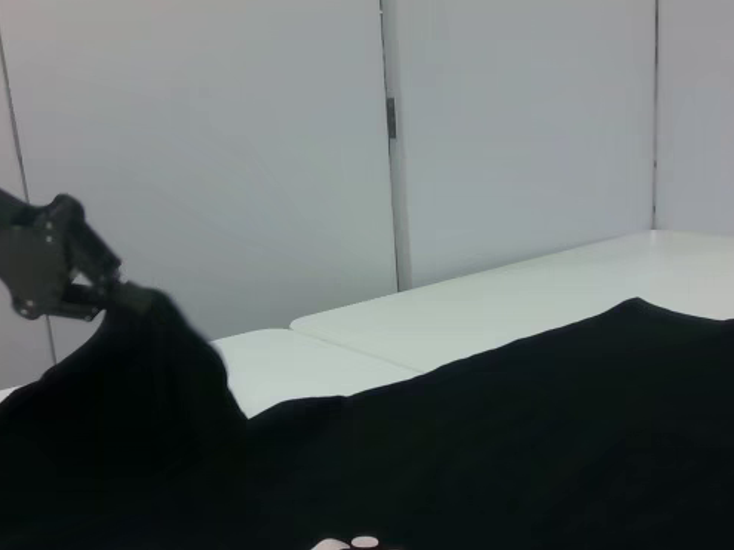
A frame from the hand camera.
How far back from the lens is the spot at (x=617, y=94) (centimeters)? 114.9
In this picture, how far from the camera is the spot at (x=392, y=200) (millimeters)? 1018
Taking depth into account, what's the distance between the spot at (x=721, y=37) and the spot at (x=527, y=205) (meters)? 0.296
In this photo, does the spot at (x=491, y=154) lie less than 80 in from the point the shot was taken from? yes
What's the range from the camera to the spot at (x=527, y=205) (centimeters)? 110.8
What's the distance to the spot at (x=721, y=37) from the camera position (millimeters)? 1088
